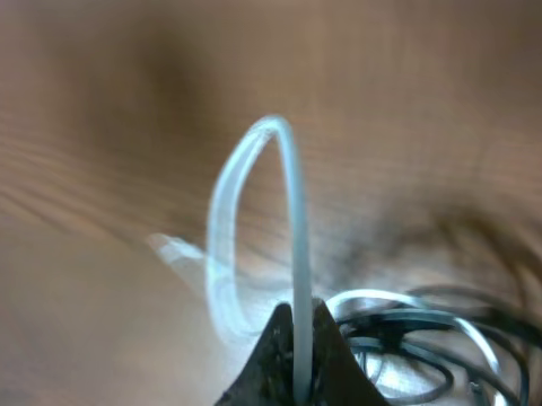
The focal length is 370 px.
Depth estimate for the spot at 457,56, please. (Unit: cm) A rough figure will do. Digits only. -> 22
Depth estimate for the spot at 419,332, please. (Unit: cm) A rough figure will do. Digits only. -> 25
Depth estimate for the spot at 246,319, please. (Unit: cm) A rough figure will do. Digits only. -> 30
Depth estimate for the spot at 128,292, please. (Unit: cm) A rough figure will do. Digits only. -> 34
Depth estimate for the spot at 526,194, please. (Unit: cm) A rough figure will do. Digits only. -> 22
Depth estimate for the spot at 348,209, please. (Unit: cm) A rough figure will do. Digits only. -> 26
